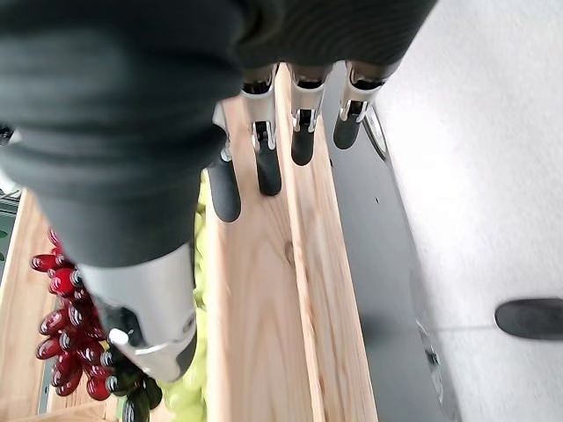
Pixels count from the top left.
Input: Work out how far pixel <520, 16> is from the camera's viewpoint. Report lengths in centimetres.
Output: Around 55.2 centimetres.
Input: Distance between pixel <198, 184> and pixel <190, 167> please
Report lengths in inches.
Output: I'd say 0.2 inches.
